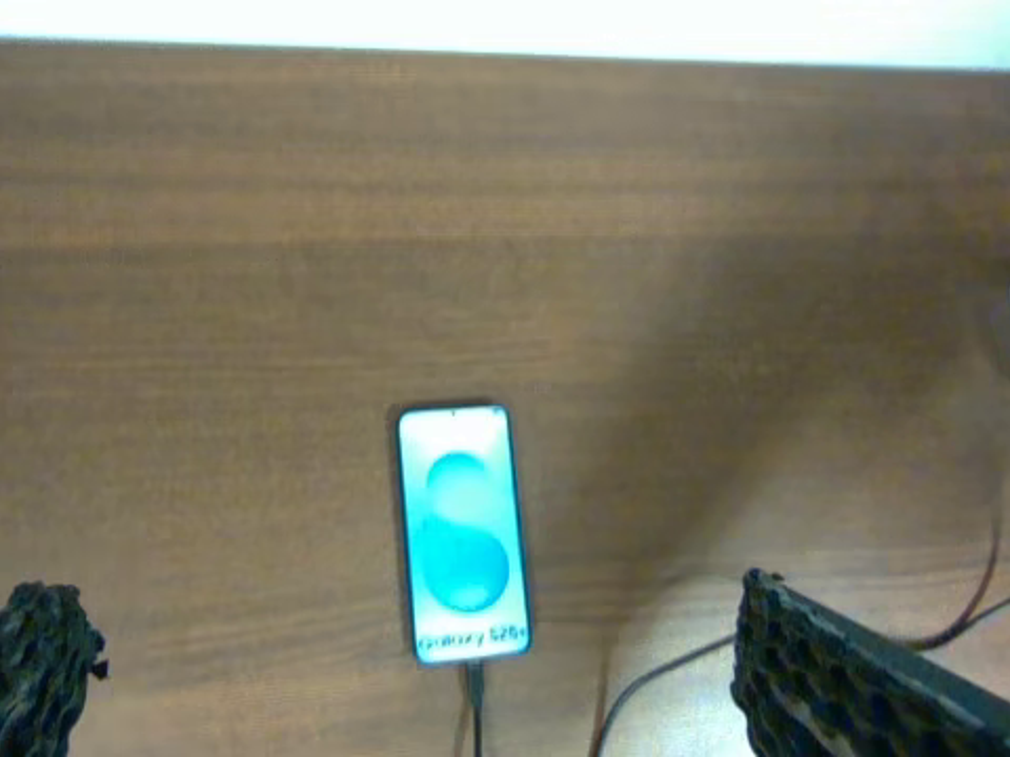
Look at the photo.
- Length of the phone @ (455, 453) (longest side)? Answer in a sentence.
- In the real world, the longest dimension of the phone @ (455, 453) is about 0.160 m.
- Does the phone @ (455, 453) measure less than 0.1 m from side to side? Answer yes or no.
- Yes
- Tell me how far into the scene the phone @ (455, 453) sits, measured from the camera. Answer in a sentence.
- Along the camera's viewing axis, the phone @ (455, 453) is 0.447 m out.
